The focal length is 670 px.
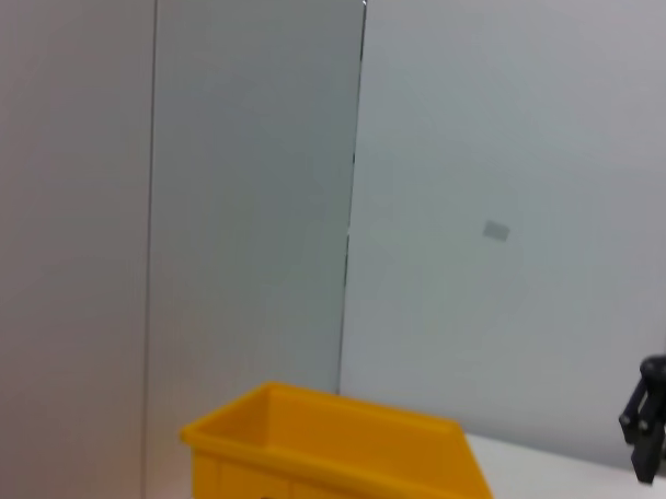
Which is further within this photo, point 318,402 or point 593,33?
point 593,33

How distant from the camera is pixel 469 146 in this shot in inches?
33.11

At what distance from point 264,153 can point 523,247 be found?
347 millimetres

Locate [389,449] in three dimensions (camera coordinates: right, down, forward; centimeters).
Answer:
(4.8, 17.2, 57.7)

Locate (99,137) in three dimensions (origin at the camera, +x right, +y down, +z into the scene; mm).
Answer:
(-170, -82, 487)

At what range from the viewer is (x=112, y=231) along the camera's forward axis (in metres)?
0.509

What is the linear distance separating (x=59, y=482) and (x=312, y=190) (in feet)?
1.409

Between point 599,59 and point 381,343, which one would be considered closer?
point 599,59

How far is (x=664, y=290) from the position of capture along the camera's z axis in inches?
30.30

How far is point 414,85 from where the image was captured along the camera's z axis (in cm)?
86.2

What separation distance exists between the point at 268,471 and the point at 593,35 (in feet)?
1.988

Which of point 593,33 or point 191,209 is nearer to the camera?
point 191,209

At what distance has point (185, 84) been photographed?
568mm

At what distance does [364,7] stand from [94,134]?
504mm

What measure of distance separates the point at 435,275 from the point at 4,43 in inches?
23.38

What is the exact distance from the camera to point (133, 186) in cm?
52.3

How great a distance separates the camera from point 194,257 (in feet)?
1.981

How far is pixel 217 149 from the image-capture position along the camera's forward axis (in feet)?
2.029

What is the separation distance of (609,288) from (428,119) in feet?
0.982

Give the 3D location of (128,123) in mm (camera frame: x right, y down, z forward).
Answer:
(-156, -97, 512)

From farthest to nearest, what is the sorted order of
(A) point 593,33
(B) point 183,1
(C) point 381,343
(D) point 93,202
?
(C) point 381,343 → (A) point 593,33 → (B) point 183,1 → (D) point 93,202

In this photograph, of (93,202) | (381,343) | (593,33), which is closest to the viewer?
(93,202)

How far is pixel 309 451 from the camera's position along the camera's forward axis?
1.984ft
